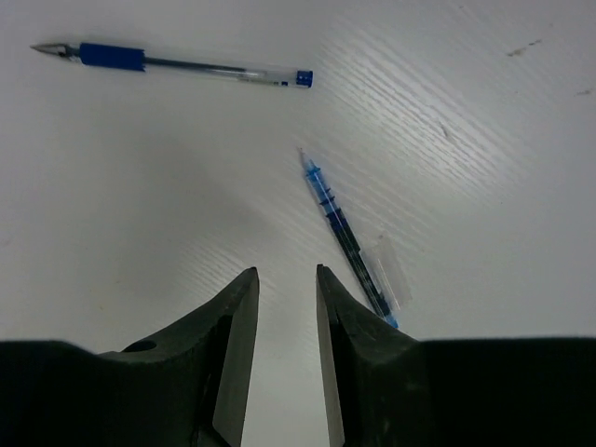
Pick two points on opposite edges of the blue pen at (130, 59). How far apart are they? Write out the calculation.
Real size ≈ 14.1 cm
Opposite edges: (31, 47), (312, 81)
Size in pixels = √((312 − 31)² + (81 − 47)²) = 283 px
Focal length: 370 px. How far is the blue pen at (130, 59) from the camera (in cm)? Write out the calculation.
Depth = focal length × real size / size in pixels = 370 × 14.1 / 283 = 18.4 cm
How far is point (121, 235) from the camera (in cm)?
21.1
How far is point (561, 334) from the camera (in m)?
0.23
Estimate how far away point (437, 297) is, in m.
0.23
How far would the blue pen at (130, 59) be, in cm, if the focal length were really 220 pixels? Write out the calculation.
Depth = focal length × real size / size in pixels = 220 × 14.1 / 283 = 11.0 cm
